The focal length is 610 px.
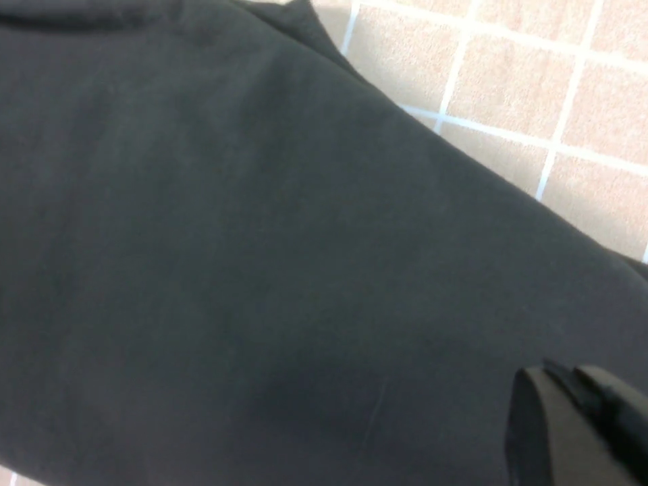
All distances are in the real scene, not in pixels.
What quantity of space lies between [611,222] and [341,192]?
0.111 m

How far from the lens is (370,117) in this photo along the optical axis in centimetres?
25.0

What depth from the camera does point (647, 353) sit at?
229 millimetres

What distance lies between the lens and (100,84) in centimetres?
27.3

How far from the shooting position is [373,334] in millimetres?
245

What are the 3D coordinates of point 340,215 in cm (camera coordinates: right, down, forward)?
(0.7, -1.1, 24.8)

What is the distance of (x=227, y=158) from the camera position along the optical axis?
0.260 meters

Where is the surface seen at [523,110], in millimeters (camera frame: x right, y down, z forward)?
(83, -55, 254)

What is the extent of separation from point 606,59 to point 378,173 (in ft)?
0.341

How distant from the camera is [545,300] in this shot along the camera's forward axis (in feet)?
0.768

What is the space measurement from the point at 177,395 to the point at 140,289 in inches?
1.89

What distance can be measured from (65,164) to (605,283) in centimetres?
23.0

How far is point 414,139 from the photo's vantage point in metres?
0.248

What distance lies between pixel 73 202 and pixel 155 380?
0.086 m

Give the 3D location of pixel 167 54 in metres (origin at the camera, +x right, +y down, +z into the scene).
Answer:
(-0.067, -0.081, 0.267)

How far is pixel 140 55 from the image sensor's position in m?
0.270

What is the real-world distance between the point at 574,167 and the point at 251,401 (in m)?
0.165

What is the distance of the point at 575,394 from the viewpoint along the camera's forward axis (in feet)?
0.332
